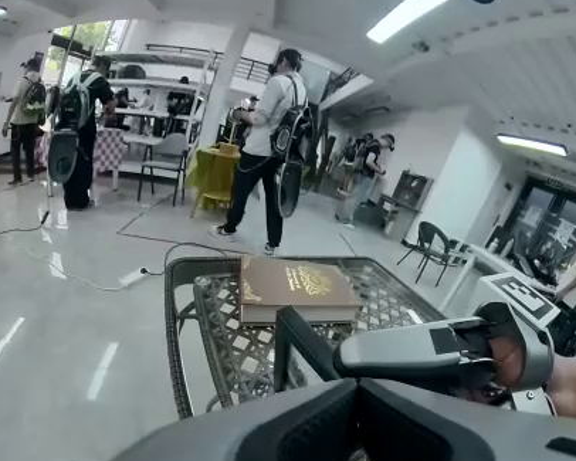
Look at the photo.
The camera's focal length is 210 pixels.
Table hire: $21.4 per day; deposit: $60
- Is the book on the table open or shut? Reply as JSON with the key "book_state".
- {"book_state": "shut"}
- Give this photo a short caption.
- Gripper approaching a table indoors
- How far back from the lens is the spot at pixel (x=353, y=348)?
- ~0.112 m
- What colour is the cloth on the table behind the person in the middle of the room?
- The cloth is yellow.
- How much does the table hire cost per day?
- The table hire costs $21.4 per day.
